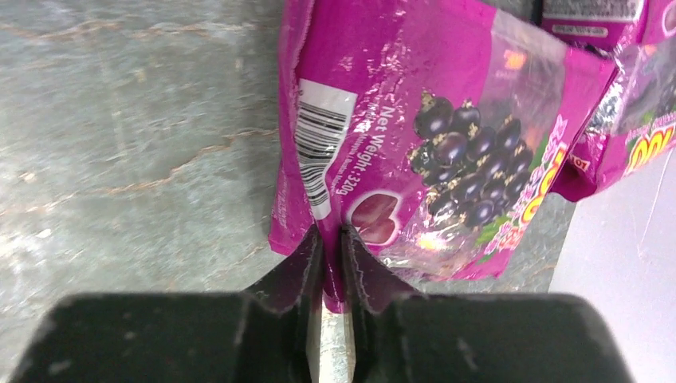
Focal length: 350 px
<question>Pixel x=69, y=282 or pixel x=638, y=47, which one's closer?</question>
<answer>pixel x=69, y=282</answer>
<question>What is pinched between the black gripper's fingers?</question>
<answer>the edge of a purple bag</answer>
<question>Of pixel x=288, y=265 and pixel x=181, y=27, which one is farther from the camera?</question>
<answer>pixel x=181, y=27</answer>
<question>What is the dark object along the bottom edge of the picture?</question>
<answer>a black two-fingered gripper</answer>
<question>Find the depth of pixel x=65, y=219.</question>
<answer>approx. 143 mm</answer>
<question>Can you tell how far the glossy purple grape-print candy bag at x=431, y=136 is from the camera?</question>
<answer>approx. 131 mm</answer>
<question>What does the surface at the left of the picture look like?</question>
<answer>grey-green and stone-like, with brownish veins</answer>
